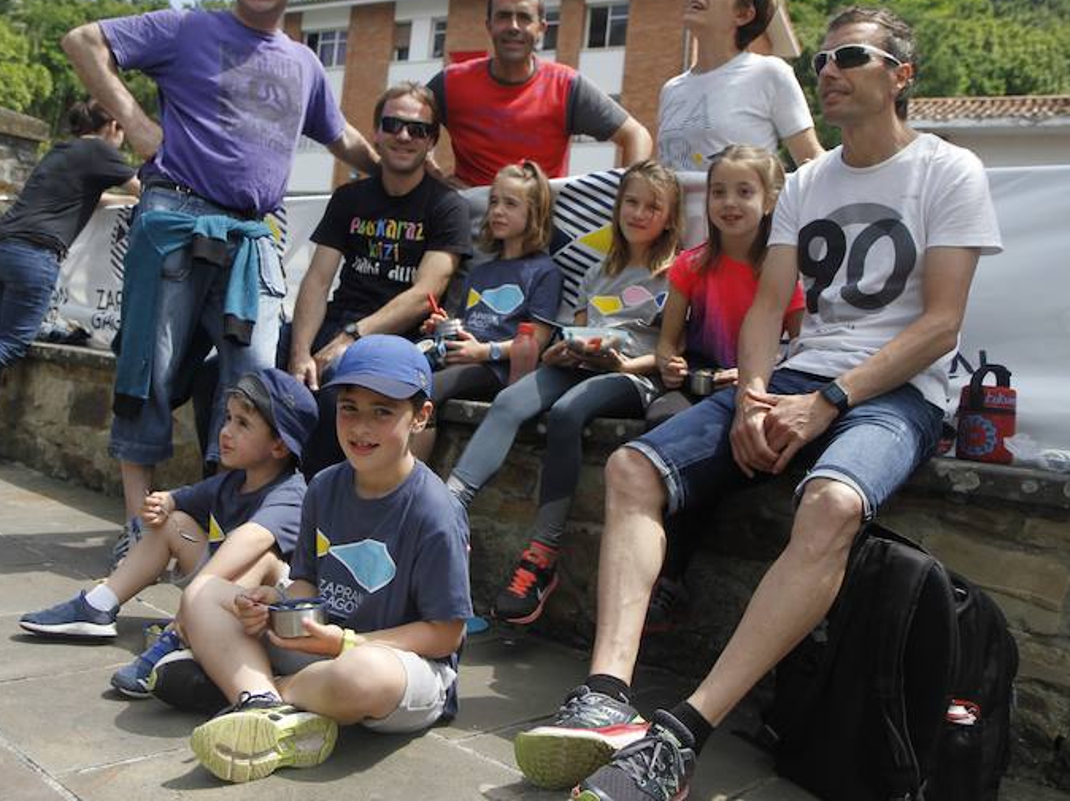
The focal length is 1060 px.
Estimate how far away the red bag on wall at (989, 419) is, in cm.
306.6
